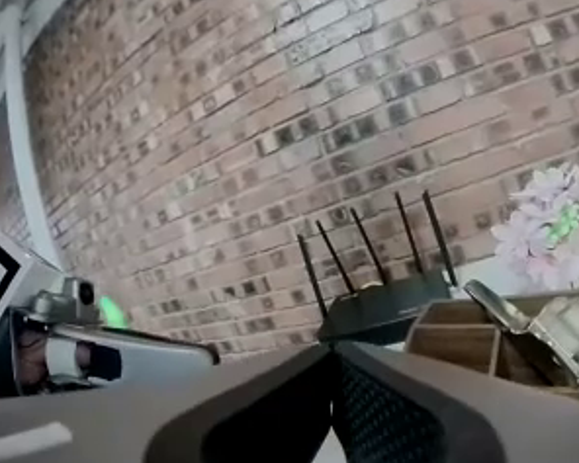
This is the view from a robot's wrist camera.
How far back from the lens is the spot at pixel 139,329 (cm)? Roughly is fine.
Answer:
Its depth is about 119 cm.
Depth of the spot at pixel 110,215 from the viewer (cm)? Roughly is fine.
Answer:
It's about 110 cm away.
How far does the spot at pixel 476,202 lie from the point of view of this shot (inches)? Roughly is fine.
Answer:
23 in, roughly.
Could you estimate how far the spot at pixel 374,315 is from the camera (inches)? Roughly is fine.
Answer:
It's 20 in away.
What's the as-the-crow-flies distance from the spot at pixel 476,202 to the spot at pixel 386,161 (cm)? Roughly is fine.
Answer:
Straight line: 23 cm.
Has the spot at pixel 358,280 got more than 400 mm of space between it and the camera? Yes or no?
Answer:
yes
